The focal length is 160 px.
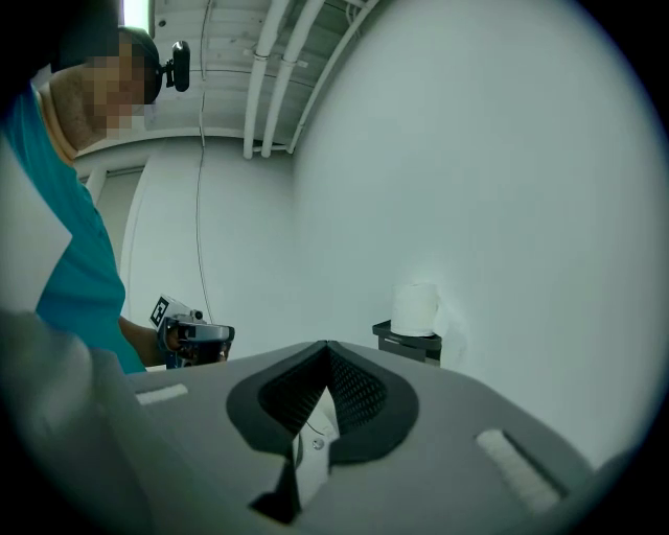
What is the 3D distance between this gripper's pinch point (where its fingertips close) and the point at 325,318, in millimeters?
773

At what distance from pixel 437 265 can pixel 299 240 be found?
105.5 centimetres

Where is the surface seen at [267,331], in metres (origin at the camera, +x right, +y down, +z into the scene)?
(-0.506, 0.512, 1.098)

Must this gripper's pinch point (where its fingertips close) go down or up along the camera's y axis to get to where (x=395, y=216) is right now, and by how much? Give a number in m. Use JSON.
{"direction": "up", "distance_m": 0.188}

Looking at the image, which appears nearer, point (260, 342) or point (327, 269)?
point (327, 269)

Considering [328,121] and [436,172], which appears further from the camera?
[328,121]

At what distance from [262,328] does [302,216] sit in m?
0.902

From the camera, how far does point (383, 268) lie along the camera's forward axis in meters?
0.472

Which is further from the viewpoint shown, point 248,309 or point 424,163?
point 248,309

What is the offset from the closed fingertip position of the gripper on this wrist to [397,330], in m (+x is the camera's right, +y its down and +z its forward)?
(0.139, 0.083, 0.191)

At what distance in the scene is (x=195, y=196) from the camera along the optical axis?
1023 millimetres

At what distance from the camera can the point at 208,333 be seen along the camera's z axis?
0.200 m

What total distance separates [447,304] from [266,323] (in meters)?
1.174

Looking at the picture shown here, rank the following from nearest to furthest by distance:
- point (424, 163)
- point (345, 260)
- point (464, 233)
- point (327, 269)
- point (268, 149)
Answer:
point (464, 233) → point (424, 163) → point (345, 260) → point (327, 269) → point (268, 149)

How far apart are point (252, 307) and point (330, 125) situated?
1322 mm

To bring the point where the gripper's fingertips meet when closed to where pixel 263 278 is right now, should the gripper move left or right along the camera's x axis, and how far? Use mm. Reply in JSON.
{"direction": "left", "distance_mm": 535}

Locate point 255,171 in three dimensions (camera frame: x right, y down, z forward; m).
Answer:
(-0.744, -0.887, 1.290)

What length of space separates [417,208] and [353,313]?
1.450 ft

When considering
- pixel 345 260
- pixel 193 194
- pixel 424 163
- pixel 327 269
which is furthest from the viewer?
pixel 193 194

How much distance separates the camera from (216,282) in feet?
3.328

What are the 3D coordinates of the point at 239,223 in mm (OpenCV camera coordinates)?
(-766, -341, 1160)

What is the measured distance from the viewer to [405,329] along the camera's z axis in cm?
28.4

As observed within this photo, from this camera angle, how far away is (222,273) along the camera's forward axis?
1042 mm

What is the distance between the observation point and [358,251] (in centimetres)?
58.2

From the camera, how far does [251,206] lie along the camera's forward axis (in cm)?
122.4

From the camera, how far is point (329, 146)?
0.753m

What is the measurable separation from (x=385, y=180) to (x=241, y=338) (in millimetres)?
1298
